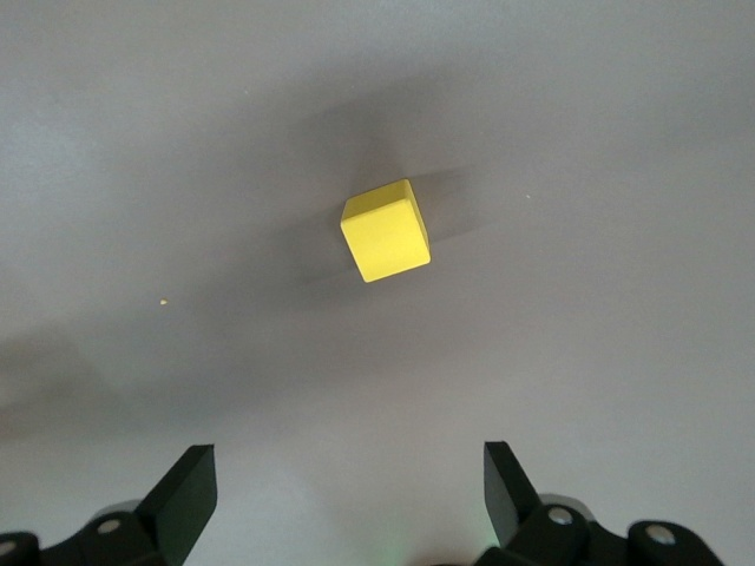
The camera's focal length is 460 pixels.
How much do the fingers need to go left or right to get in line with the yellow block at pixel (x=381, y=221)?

Roughly 13 millimeters to the right.

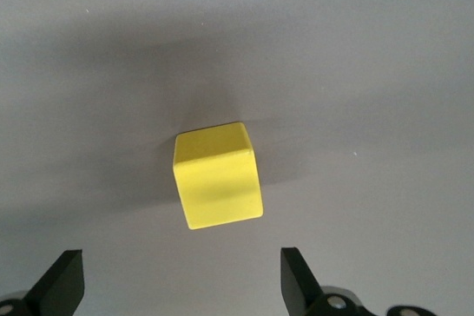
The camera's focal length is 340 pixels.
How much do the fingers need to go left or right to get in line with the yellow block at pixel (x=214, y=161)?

Roughly 17 millimeters to the right.

